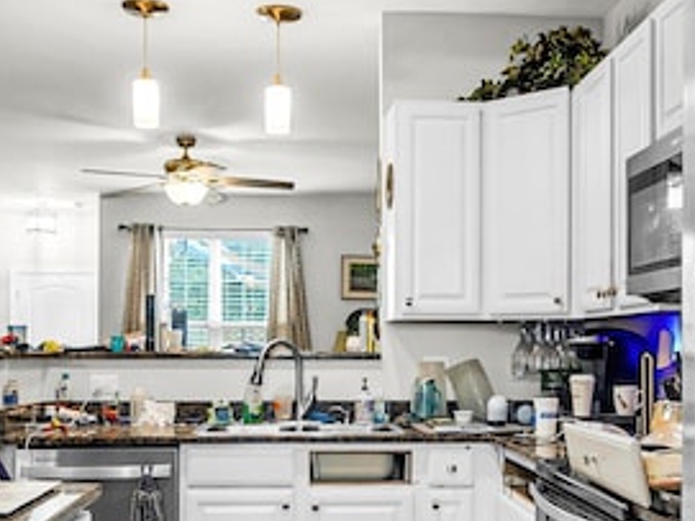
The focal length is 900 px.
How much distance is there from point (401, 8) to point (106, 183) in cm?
517

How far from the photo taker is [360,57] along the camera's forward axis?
492 centimetres

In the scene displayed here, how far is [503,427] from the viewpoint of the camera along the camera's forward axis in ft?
12.2

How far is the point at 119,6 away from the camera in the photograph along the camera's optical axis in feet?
13.9

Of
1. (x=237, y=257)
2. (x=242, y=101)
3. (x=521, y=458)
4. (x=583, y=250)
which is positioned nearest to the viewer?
(x=521, y=458)

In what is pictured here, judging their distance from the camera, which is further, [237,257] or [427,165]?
[237,257]

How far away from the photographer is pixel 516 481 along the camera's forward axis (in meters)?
3.22

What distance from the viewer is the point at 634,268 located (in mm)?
2508

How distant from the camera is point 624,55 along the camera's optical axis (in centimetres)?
302

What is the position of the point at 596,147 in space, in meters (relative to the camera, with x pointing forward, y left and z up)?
(3.29, -0.90, 0.40)

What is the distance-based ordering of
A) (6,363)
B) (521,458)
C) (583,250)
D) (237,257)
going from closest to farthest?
(521,458)
(583,250)
(6,363)
(237,257)

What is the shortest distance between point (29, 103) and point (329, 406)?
327 centimetres

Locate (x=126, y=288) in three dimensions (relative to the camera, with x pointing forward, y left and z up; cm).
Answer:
(930, 226, -30)

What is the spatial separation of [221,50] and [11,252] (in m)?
6.21

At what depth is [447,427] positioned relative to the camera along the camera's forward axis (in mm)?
3773

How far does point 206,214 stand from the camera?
31.2 feet

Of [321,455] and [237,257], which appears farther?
[237,257]

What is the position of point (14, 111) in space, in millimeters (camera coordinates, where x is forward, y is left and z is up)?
(6301, 2276, 1004)

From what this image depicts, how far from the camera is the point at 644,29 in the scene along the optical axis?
2.82 m

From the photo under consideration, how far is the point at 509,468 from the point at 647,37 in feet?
5.18

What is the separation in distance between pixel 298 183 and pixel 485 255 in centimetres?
515

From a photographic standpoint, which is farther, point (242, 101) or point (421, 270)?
point (242, 101)

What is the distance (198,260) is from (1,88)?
13.3ft
